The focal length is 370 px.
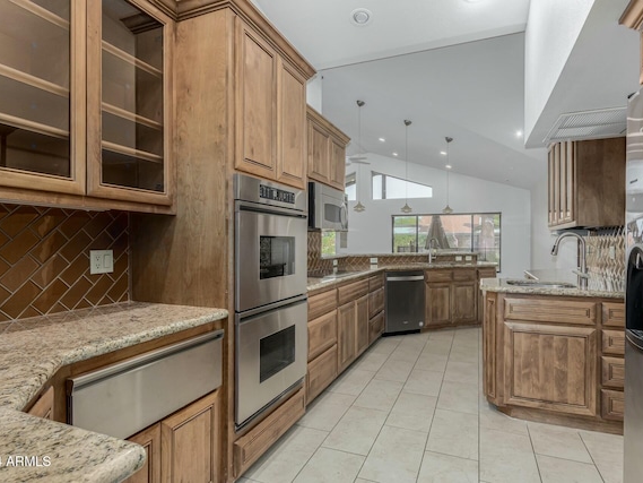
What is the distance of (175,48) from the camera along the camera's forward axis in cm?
186

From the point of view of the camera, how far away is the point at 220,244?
176 cm

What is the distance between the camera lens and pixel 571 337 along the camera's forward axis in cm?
235

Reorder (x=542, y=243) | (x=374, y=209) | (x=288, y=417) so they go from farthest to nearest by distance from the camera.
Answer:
(x=374, y=209), (x=542, y=243), (x=288, y=417)

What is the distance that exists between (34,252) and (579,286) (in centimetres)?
337

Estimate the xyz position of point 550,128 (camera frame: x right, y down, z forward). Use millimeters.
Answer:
(1817, -895, 2851)

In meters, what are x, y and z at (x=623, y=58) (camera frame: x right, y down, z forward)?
(1.46, -0.89, 1.74)

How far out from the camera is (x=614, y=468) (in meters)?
1.91

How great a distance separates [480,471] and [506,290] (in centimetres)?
114

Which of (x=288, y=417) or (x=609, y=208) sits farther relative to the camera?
(x=609, y=208)

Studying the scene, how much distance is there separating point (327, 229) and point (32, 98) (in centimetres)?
242

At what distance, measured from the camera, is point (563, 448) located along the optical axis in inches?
83.5

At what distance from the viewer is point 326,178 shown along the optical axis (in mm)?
3418

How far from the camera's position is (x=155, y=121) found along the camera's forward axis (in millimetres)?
1794

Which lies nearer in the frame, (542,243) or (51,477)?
(51,477)

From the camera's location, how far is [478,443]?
2164mm

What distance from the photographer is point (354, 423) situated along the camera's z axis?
242cm

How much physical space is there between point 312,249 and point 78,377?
284 centimetres

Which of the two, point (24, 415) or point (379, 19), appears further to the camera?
point (379, 19)

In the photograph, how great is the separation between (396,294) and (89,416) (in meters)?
3.79

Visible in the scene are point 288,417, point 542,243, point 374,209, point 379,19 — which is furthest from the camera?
point 374,209

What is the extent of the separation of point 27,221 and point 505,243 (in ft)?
31.9

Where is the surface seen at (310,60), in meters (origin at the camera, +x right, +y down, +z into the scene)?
(-0.10, -1.63, 3.31)
